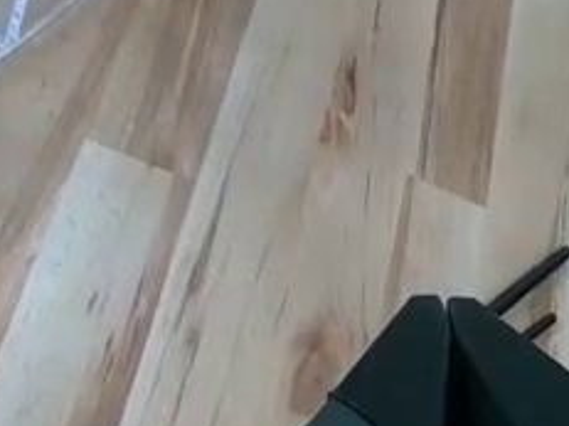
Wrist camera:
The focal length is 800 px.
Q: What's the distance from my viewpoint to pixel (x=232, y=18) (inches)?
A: 13.5 in
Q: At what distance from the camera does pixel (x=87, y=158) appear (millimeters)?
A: 300 mm
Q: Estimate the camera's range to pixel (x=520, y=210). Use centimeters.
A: 37.5 cm
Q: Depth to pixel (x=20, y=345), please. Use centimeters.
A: 27.2 cm
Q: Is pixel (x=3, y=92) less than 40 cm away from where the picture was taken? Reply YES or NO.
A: YES
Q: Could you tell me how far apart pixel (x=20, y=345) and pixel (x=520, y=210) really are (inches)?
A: 9.0 in
